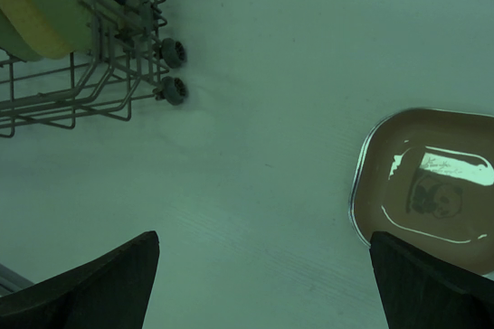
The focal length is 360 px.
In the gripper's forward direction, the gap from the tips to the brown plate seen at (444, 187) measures 142 millimeters.
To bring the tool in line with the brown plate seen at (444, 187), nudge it right.
